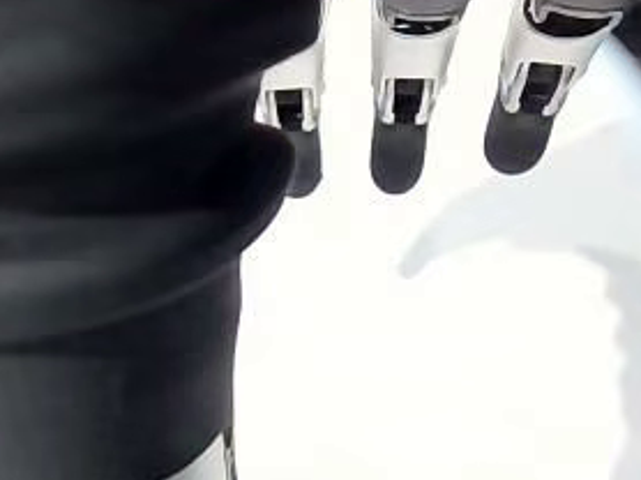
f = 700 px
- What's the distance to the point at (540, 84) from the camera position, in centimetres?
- 15 centimetres
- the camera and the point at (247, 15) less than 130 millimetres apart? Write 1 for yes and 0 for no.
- 1
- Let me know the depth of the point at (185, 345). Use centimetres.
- 6 centimetres
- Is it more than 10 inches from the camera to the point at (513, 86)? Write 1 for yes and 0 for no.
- 0
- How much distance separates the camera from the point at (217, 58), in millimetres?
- 51 millimetres
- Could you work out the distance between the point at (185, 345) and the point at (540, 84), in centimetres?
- 11 centimetres
